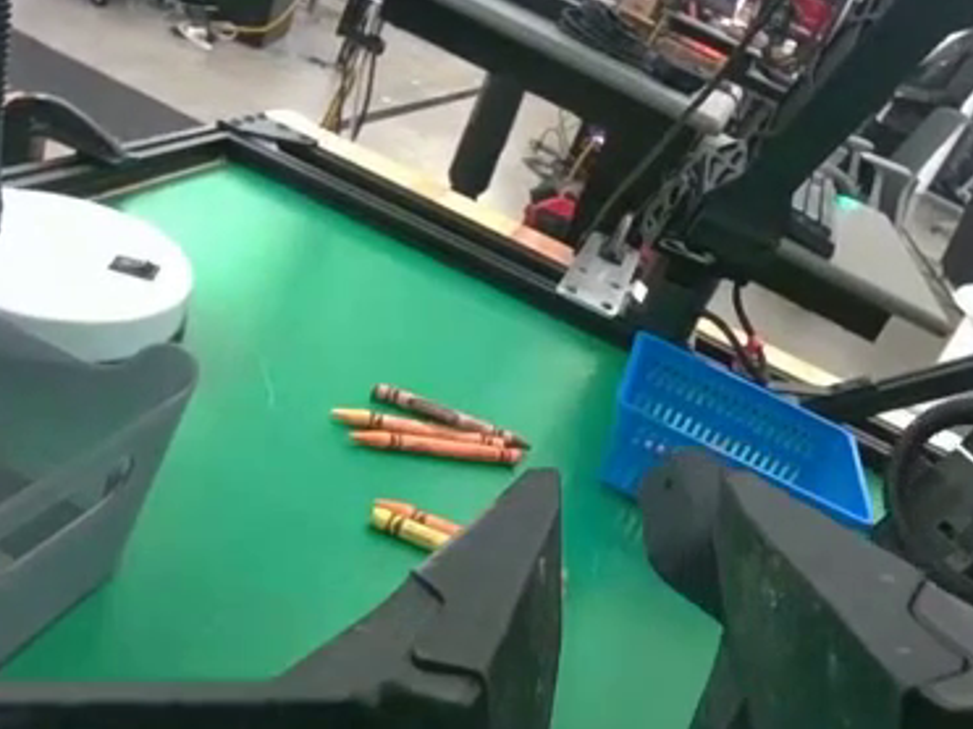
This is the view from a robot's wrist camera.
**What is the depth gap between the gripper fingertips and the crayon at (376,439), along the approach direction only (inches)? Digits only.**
11.1

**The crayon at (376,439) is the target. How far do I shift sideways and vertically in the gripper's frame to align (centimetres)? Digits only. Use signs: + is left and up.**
10.4, -12.4

